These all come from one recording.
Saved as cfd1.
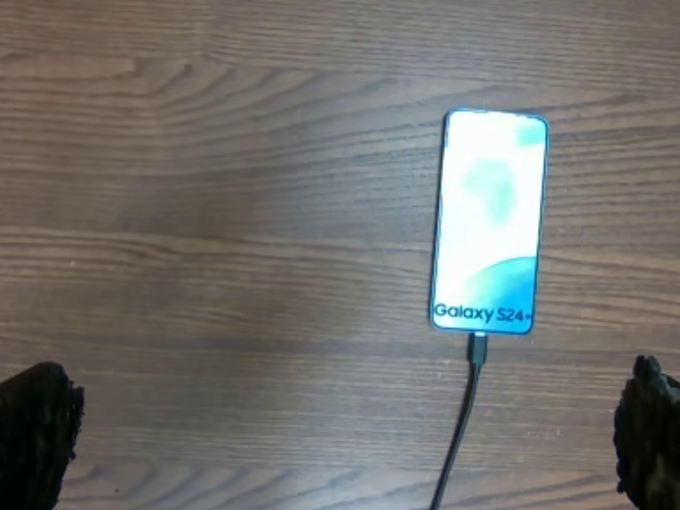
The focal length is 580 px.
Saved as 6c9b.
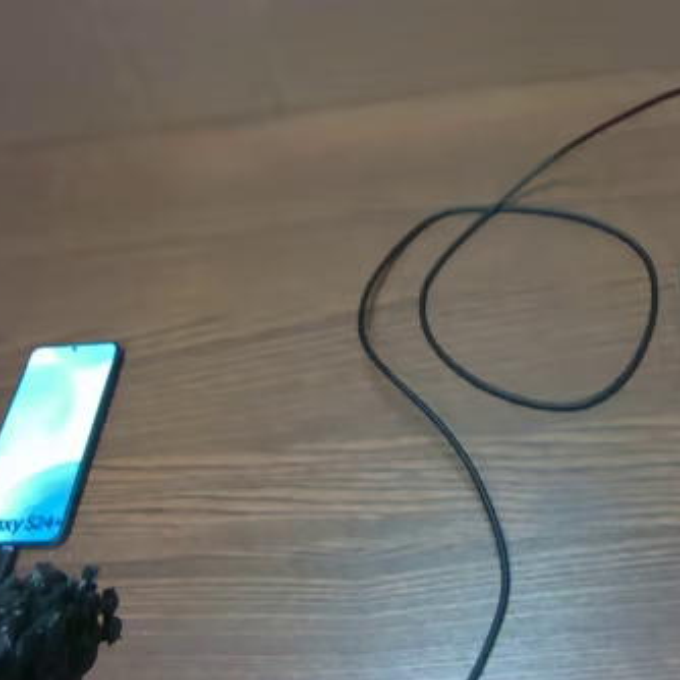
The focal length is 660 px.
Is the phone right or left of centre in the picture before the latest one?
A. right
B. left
A. right

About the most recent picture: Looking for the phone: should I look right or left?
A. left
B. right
A. left

